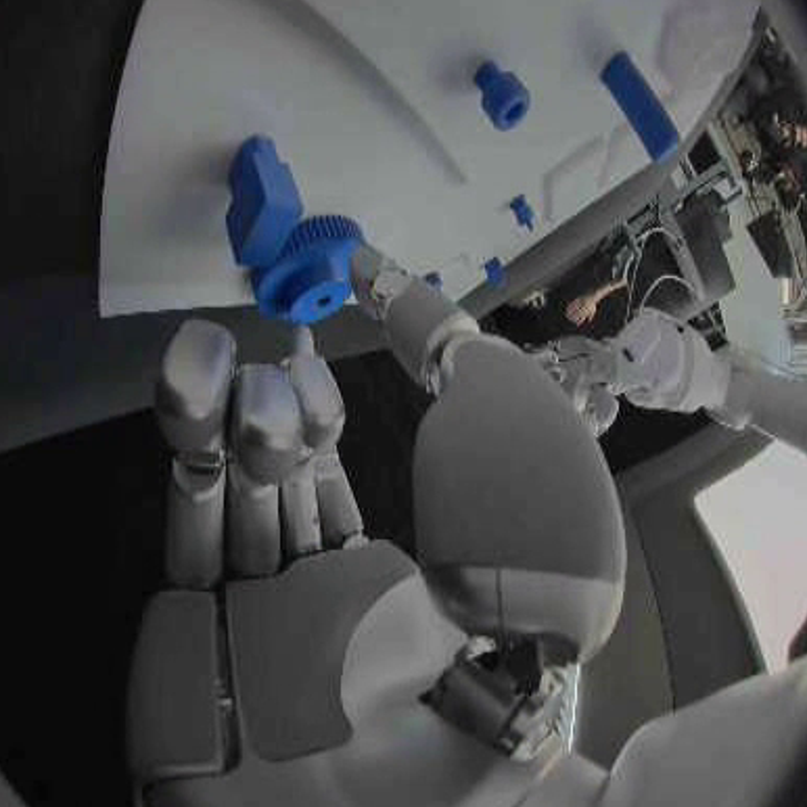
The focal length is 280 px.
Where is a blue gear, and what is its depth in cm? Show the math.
Location: (308, 283)
Edge pixels: (273, 316), (356, 225)
Span in the image = sqrt((356 - 273)**2 + (316 - 225)**2) = 123 px
Actual span ~ 5.5 cm
Distance = focal length * actual span / span in the image = 280 * 5.5 / 123 = 12.5 cm
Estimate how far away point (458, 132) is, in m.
0.09
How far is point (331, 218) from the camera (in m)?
0.12
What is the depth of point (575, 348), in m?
0.27
